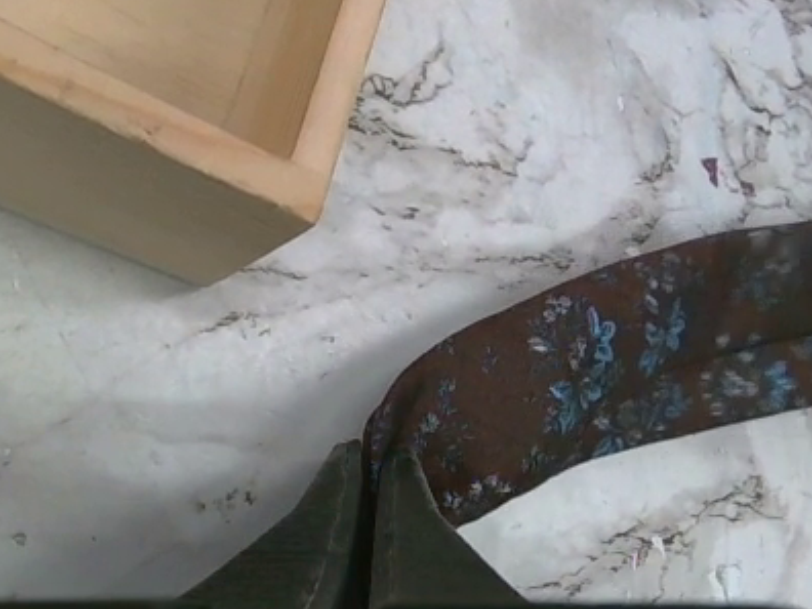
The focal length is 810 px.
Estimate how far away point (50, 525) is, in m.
0.138
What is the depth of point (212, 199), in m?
0.111
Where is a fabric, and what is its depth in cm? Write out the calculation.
Position in the image: (689, 337)
Edges: (688, 242), (739, 422)
Apparent size = sqrt((739 - 688)^2 + (422 - 242)^2) = 187 px
Physical size: about 5.1 cm
Distance = focal length * physical size / apparent size = 810 * 5.1 / 187 = 22.1 cm
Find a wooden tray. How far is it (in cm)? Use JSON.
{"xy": [115, 50], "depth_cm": 14.9}
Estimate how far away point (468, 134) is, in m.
0.194
